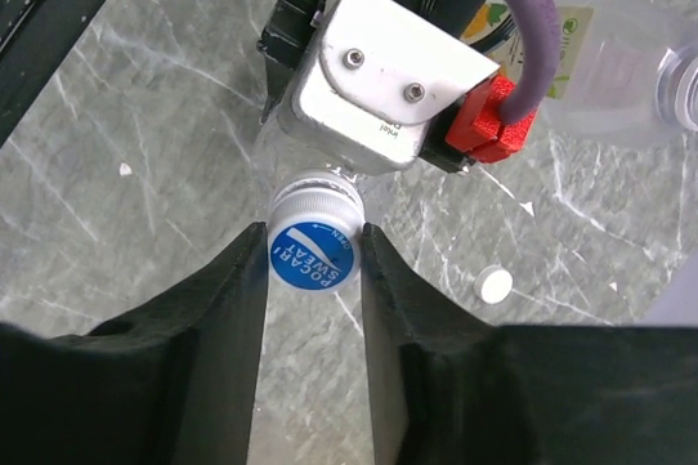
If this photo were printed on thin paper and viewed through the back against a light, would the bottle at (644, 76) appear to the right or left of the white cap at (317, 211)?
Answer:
Left
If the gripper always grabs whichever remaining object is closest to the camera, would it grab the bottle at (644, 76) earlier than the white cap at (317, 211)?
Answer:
No
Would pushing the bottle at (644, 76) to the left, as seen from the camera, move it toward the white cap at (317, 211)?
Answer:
Yes
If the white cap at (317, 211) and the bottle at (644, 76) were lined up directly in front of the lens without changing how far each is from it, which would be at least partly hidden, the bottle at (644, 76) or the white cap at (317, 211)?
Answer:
The bottle
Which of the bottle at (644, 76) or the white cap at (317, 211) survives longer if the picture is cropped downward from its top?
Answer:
The white cap
